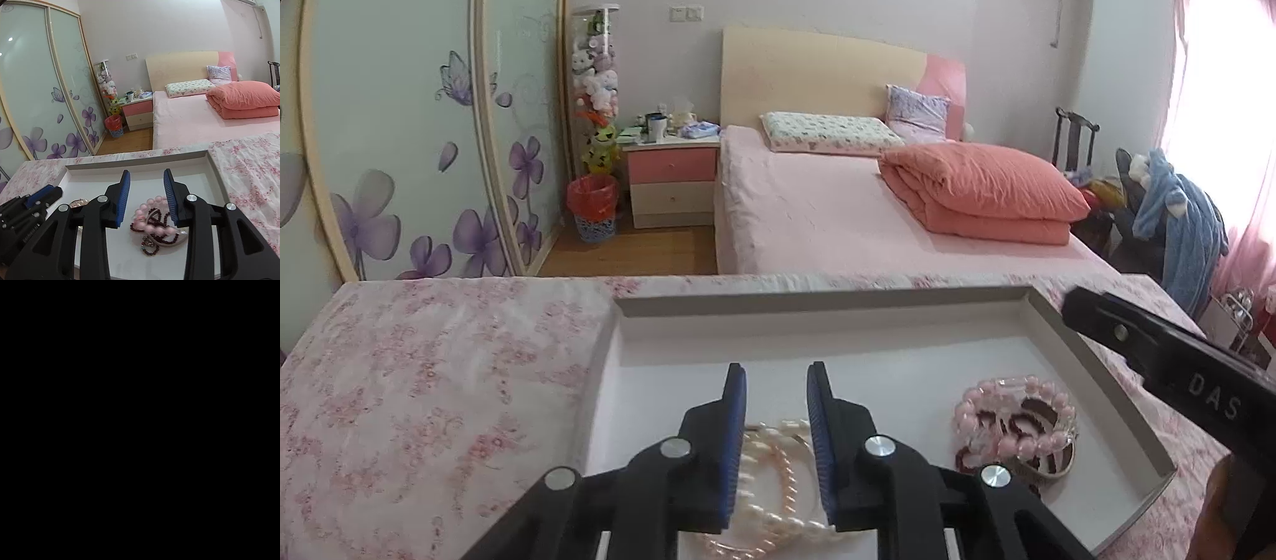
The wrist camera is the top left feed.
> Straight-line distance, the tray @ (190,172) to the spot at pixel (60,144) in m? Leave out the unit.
1.33
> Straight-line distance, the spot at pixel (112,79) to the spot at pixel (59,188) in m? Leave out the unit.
2.14
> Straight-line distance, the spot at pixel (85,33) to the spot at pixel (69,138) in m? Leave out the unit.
1.79
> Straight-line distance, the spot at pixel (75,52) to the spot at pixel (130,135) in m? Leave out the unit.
1.51
